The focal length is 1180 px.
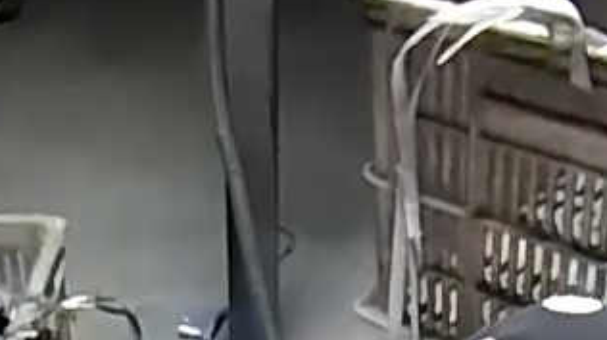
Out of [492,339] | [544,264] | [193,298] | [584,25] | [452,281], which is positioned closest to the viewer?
[492,339]

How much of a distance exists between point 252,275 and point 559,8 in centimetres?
60.5

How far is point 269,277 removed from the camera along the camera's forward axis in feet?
3.948

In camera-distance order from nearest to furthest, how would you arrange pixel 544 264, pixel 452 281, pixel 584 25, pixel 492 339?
pixel 492 339 < pixel 584 25 < pixel 544 264 < pixel 452 281

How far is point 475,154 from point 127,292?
2.499 feet

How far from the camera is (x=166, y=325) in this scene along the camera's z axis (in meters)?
1.442

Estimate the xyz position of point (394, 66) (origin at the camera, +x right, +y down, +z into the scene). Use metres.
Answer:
(0.059, -0.066, 0.753)

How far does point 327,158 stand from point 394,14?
0.818 metres

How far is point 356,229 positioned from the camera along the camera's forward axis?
1.599 m

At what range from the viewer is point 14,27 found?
2.391 meters

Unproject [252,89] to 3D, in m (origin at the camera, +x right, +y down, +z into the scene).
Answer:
(-0.048, -0.077, 1.128)

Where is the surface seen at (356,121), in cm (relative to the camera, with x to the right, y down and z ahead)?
(7.2, -6.5, 159.1)

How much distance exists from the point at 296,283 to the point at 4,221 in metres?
0.455

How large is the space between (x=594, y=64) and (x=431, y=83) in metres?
0.121

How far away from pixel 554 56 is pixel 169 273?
867 mm

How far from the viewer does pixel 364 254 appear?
62.90 inches

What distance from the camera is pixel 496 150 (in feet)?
2.452

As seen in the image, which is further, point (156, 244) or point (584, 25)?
point (156, 244)

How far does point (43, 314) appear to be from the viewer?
98.4cm

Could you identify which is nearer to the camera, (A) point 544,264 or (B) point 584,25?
(B) point 584,25

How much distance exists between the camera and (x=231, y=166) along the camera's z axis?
3.684 ft

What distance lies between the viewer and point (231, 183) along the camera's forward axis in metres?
1.138

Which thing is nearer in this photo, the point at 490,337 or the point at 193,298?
the point at 490,337
